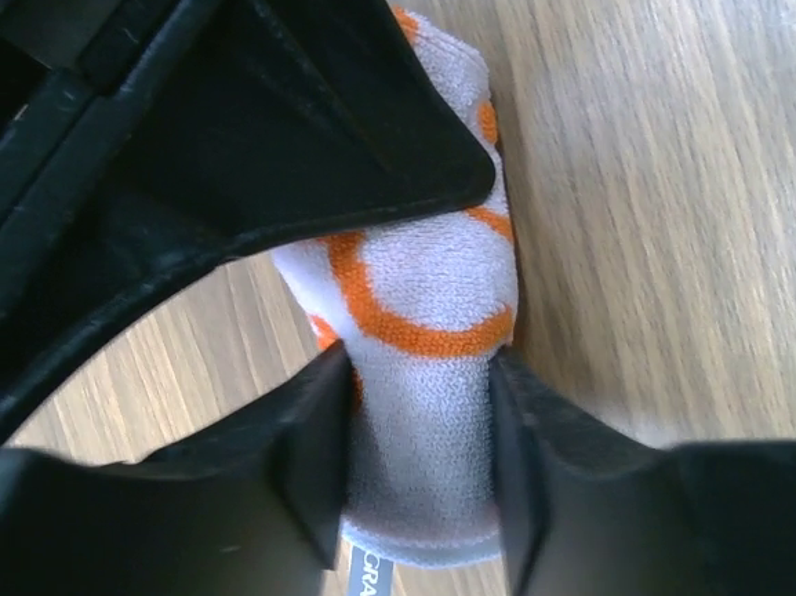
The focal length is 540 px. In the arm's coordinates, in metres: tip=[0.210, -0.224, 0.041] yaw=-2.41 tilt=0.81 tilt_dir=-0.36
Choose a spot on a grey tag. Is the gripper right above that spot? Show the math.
Grey tag: at (371, 580)
Spot straight below the gripper: (422, 349)
Error right in the image ≈ -0.016 m
Error up in the image ≈ -0.075 m
Image right, in the arm's axes = (cos(yaw), sin(yaw)) = (cos(-2.41), sin(-2.41)) = (-0.744, -0.668)
Image up, in the arm's axes = (-sin(yaw), cos(yaw)) = (0.668, -0.744)
Move = error right × image right + error up × image up = -0.016 × (-0.744, -0.668) + (-0.075) × (0.668, -0.744) = (-0.038, 0.066) m
New position = tip + move = (0.210, -0.224) + (-0.038, 0.066) = (0.172, -0.158) m
Length of the move = √((-0.038)² + 0.066²) = 0.076 m
Lined up (within 0.02 m)? 0.076 ≥ 0.02, so no
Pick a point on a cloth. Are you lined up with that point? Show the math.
Cloth: at (417, 295)
Spot straight below the gripper: (422, 349)
Error right in the image ≈ 0.010 m
Error up in the image ≈ 0.020 m
Image right, in the arm's axes = (cos(yaw), sin(yaw)) = (cos(-2.41), sin(-2.41)) = (-0.744, -0.668)
Image up, in the arm's axes = (-sin(yaw), cos(yaw)) = (0.668, -0.744)
Move = error right × image right + error up × image up = 0.010 × (-0.744, -0.668) + 0.020 × (0.668, -0.744) = (0.006, -0.022) m
New position = tip + move = (0.210, -0.224) + (0.006, -0.022) = (0.216, -0.246) m
Length of the move = √(0.006² + (-0.022)²) = 0.023 m
Lined up (within 0.02 m)? 0.023 ≥ 0.02, so no
